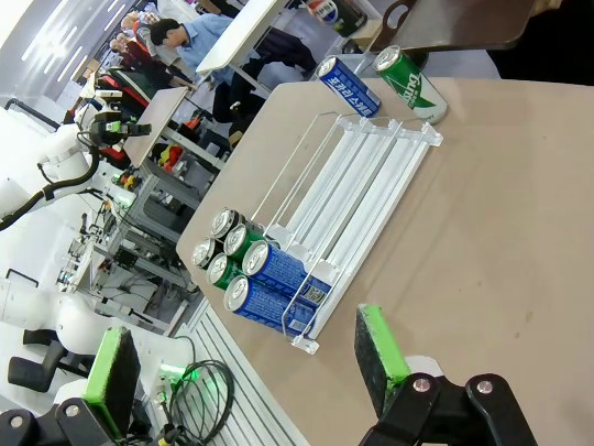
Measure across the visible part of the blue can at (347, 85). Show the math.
True size ≈ 13.5 cm
Edges: (322, 62), (376, 111)
Apparent size = √((376 − 322)² + (111 − 62)²) = 73 px
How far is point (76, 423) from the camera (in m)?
0.08
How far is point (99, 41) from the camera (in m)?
4.37
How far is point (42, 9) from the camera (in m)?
3.69
